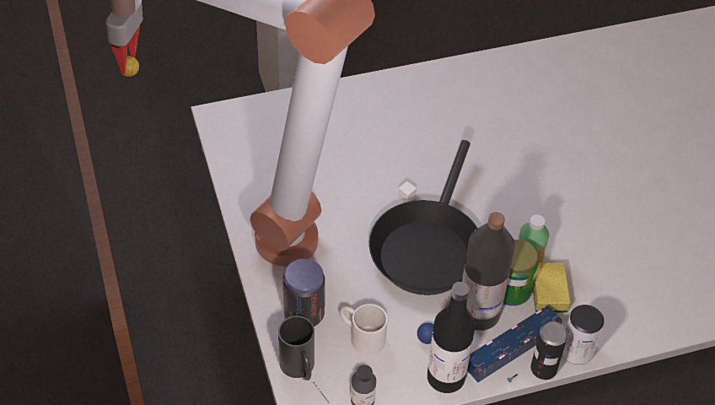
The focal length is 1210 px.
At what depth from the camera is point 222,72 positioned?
3.87 metres

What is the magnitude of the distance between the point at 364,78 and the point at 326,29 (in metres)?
0.96

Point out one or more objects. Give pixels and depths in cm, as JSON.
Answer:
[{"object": "can", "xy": [549, 350], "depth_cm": 228.9}]

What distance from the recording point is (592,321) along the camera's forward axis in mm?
2318

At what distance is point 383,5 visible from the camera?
4.09 metres

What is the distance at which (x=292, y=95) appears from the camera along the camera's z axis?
214.2cm

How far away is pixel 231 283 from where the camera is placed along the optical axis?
3.36 m

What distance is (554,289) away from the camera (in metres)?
2.47

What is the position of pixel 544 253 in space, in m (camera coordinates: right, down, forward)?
(0.388, 0.106, 2.513)

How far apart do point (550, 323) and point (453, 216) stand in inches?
15.22

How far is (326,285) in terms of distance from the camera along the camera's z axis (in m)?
2.50

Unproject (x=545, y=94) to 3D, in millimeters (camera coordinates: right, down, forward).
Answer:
(446, -254, 2863)

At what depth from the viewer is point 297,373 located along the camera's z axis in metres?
2.35

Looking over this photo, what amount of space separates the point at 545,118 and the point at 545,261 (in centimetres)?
41.4

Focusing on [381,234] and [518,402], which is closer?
[381,234]

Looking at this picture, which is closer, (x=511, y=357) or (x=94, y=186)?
(x=94, y=186)

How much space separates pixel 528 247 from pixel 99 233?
0.91 meters

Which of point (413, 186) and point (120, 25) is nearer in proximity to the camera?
point (120, 25)
